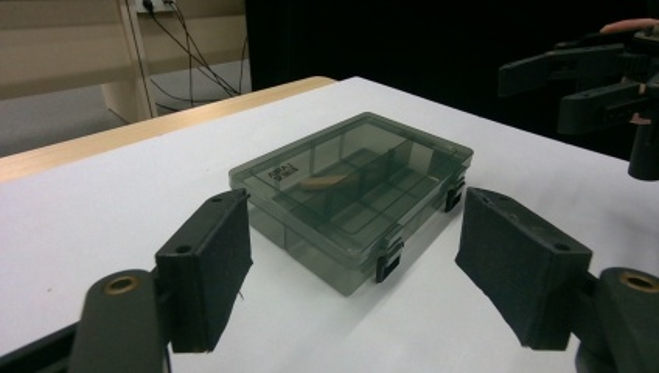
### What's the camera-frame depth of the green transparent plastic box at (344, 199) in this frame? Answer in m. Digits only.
0.304

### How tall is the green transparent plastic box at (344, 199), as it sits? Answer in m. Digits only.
0.044

